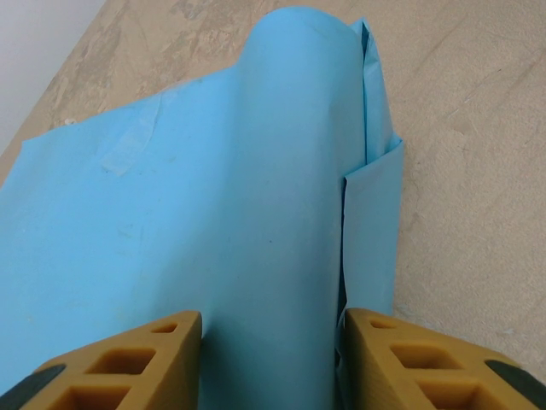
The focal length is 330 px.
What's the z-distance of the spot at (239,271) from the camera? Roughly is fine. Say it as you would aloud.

eight centimetres

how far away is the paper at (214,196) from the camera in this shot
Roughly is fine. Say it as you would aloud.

eleven centimetres

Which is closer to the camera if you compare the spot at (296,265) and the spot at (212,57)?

the spot at (296,265)

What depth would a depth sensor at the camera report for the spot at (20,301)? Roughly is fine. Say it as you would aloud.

fourteen centimetres

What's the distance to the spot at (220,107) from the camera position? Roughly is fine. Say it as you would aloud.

twelve centimetres

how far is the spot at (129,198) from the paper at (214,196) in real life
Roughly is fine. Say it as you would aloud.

four centimetres

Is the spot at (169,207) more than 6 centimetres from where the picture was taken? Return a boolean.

true

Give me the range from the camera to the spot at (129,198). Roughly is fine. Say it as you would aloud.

thirteen centimetres

